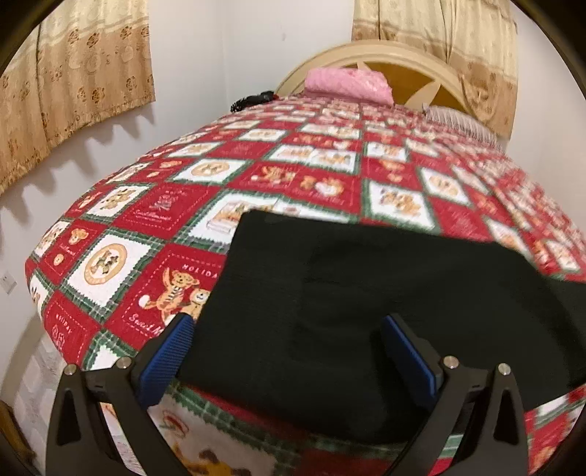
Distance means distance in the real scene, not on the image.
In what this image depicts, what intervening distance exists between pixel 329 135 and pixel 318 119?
0.631ft

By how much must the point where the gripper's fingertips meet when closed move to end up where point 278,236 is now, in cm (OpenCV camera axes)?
(-0.6, -4.4, 3.0)

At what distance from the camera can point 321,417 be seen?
8.2cm

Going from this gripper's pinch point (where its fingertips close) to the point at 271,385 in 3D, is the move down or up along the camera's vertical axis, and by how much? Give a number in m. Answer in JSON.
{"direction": "down", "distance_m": 0.030}

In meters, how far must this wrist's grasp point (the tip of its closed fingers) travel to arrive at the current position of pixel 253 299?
0.020

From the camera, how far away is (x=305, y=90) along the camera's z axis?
114.4cm

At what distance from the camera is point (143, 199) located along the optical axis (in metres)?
0.235

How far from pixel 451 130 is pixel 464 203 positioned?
41.46 inches

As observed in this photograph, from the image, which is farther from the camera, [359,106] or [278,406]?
[359,106]

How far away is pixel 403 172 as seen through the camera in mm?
297

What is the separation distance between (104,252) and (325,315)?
210 mm

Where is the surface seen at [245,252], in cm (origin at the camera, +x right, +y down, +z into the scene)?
(-2.9, 0.2, 15.3)

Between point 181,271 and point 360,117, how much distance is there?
2.639ft

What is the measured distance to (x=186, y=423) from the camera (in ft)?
0.275

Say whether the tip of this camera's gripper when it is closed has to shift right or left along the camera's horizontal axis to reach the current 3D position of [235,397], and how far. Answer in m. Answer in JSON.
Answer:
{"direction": "left", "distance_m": 0.025}

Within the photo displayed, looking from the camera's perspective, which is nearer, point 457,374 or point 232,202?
point 457,374

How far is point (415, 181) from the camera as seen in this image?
0.277 m

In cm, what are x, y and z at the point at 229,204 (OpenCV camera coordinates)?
(-6.0, -4.7, 22.4)

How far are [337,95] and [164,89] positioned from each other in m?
1.105

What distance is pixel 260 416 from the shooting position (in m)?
0.091

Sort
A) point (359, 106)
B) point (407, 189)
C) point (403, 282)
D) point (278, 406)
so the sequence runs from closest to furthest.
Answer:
point (278, 406) → point (403, 282) → point (407, 189) → point (359, 106)

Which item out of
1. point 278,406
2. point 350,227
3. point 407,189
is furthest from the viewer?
point 407,189

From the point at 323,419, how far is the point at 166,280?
0.140m

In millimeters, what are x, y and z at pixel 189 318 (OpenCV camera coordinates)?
(-51, 36, 107)

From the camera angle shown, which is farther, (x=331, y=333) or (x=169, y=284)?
(x=169, y=284)

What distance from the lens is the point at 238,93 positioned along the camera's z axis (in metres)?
1.611

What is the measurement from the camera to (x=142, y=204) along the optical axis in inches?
8.89
